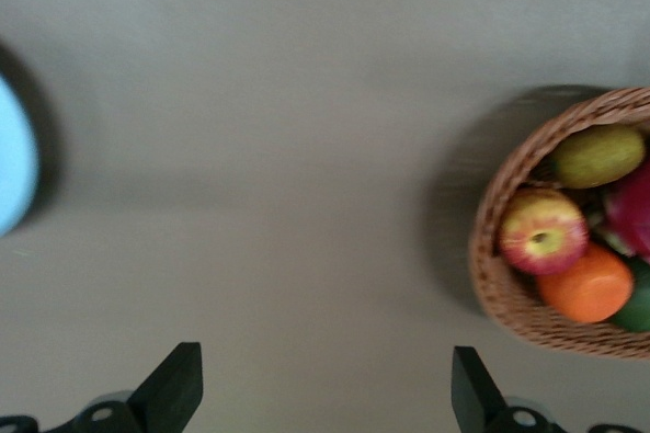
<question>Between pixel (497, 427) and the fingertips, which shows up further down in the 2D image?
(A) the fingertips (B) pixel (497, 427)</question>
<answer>B</answer>
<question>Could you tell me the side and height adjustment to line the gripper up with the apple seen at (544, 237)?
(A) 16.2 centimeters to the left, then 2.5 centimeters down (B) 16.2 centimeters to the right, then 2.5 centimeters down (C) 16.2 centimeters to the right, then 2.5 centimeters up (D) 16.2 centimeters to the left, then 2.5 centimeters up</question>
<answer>C</answer>
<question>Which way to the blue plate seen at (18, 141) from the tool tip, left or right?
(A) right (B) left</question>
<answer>B</answer>
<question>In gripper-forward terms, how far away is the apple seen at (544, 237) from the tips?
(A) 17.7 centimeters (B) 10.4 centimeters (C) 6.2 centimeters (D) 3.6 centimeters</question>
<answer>A</answer>
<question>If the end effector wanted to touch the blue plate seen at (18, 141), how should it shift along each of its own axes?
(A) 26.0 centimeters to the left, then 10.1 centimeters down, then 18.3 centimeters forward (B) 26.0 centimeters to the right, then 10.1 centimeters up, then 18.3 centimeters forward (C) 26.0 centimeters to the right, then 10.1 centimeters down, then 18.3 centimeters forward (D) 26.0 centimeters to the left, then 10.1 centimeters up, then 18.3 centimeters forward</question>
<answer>D</answer>
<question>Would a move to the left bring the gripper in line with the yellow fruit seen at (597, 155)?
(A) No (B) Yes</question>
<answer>A</answer>
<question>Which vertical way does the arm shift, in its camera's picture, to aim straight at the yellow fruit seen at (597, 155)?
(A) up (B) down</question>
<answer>A</answer>
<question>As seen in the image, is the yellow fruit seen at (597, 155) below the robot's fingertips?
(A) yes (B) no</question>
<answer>B</answer>
